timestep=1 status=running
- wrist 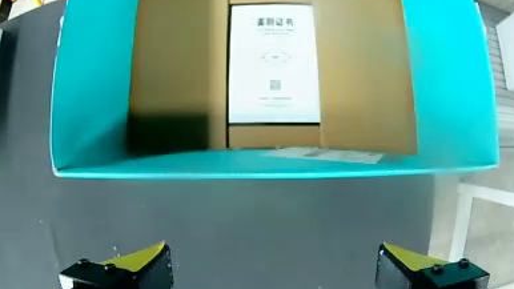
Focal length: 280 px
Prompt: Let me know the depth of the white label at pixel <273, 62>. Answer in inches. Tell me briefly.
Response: Maybe 13.6 inches.

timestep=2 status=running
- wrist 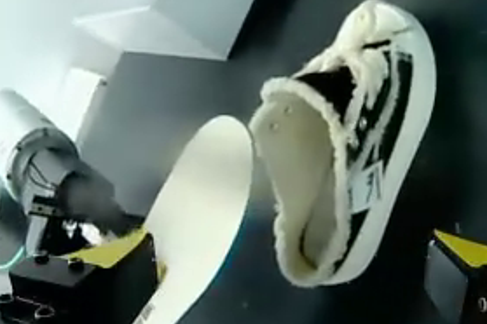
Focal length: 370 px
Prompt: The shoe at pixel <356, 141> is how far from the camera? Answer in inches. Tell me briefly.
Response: Close to 9.8 inches.

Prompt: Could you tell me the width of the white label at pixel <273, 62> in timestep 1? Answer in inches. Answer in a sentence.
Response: It measures about 4.4 inches.

